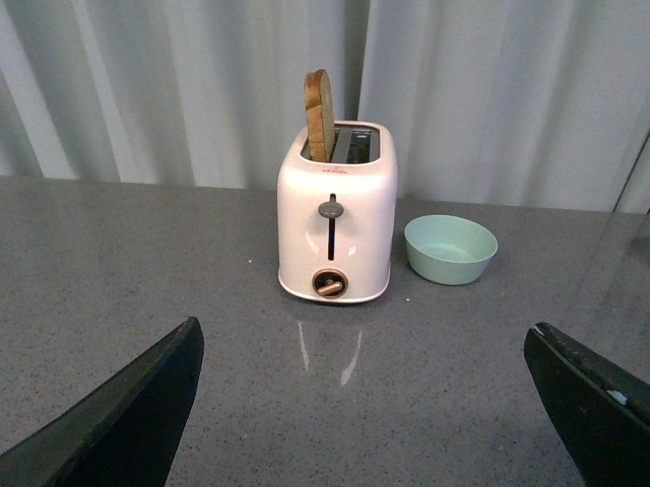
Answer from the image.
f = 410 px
Q: camera to the surface at <184, 468> distance pls
A: 0.308 m
Q: Is the bread slice near <320, 101> farther from the camera than the surface at <171, 142>? Write 1 for yes and 0 for no.
A: 0
Q: Checking: how far is the surface at <636, 190> from my camera right now?
A: 0.692 m
Q: Checking: how far is the surface at <551, 400> from the bread slice near <320, 101>?
A: 0.390 m
Q: What's the range from the camera to the surface at <40, 224>?
A: 0.637 m
Q: Is the surface at <508, 114> less than 0.9 m out from the lens? Write 1 for yes and 0 for no.
A: 1
